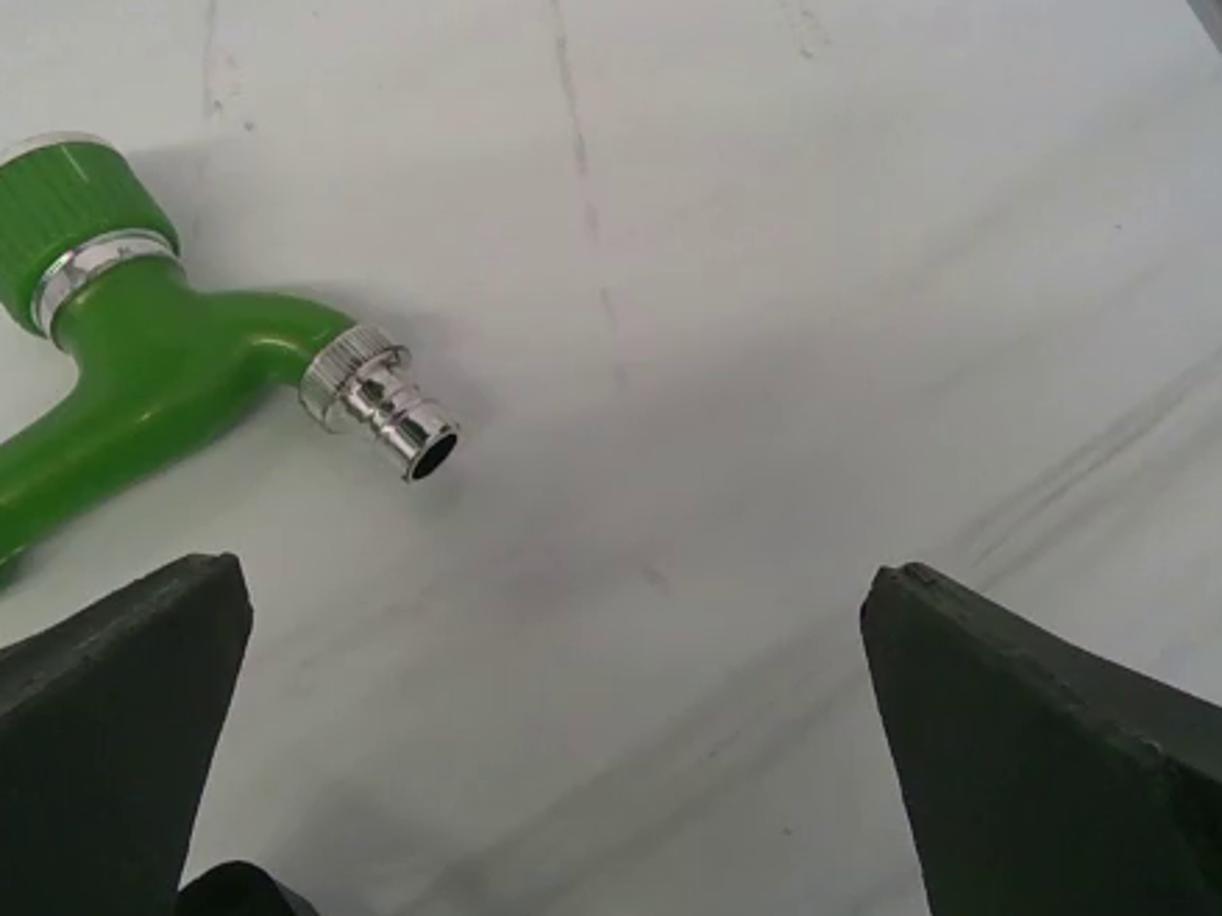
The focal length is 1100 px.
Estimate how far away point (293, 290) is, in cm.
24.7
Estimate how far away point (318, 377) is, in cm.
21.4
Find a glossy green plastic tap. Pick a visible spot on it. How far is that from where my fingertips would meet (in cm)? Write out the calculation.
Where the fingertips would meet: pixel (534, 585), depth ~ 14.9 cm
Glossy green plastic tap: pixel (137, 405), depth ~ 20.7 cm
Ahead = object depth - fingertip depth = 20.7 - 14.9 = 5.8 cm
Right of the fingertips ~ -7.8 cm
Down from the fingertips ~ -2.7 cm
Distance = sqrt(ahead**2 + right**2 + down**2) = sqrt(5.8**2 + (-7.8)**2 + (-2.7)**2) = 10.1 cm
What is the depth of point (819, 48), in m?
0.287
